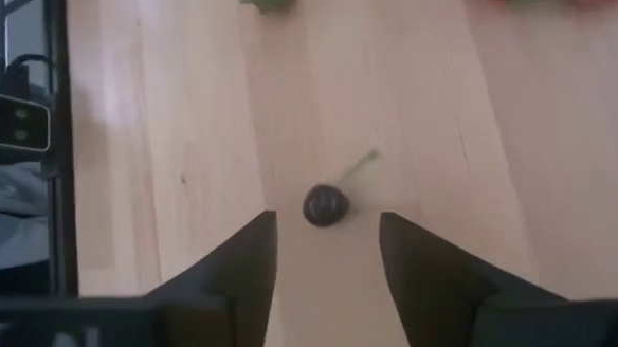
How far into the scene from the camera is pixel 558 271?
0.539 feet

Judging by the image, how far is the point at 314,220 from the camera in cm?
19.3

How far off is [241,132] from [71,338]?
20.6cm

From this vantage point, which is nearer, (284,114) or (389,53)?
(389,53)

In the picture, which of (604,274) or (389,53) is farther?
(389,53)

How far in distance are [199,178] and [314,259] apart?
4.03 inches

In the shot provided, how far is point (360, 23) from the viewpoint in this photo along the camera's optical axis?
0.21m

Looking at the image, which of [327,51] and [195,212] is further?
[195,212]

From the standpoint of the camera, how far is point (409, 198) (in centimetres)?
19.2

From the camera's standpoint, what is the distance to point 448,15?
0.637 ft

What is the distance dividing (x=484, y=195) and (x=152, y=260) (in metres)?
0.23

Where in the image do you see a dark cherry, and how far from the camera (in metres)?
[324,205], 0.190 metres

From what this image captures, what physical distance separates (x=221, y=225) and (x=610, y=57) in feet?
0.76

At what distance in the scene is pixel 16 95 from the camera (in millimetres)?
280

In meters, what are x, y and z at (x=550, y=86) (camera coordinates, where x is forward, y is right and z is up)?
(0.173, 0.120, 0.043)

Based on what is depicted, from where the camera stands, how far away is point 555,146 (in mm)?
170

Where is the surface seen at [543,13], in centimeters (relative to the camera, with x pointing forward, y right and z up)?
(17.7, 12.0, 8.2)

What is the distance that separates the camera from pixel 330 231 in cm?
20.5
